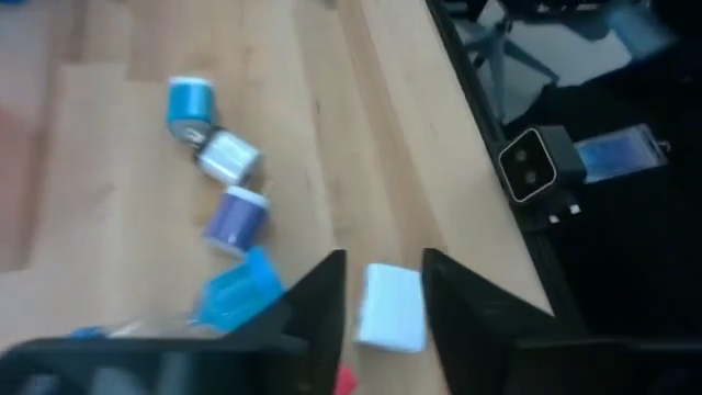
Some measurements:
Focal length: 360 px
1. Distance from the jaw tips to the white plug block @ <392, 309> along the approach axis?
7.4 cm
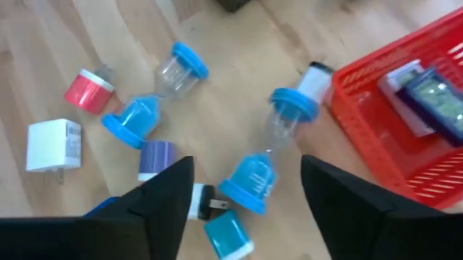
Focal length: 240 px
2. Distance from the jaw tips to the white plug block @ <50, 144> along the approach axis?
10.0 cm
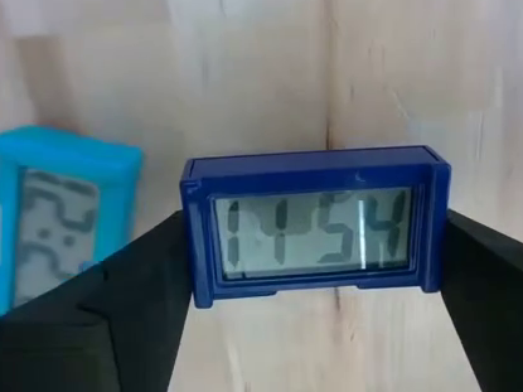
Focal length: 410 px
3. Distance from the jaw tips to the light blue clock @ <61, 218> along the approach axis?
0.5 cm
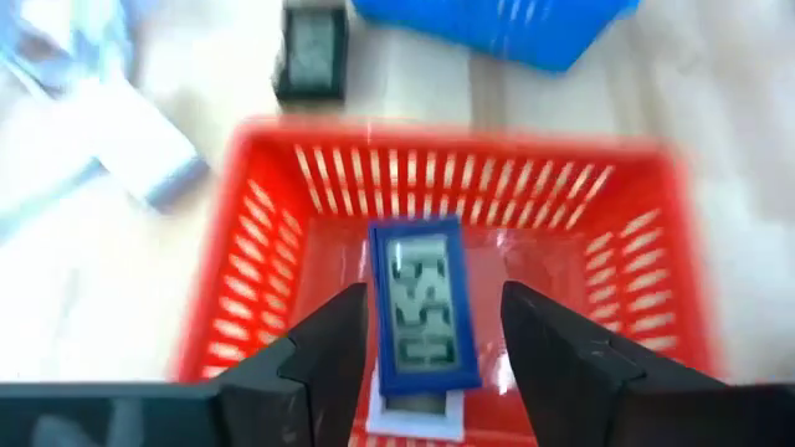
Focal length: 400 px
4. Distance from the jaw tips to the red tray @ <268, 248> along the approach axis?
4.4 cm
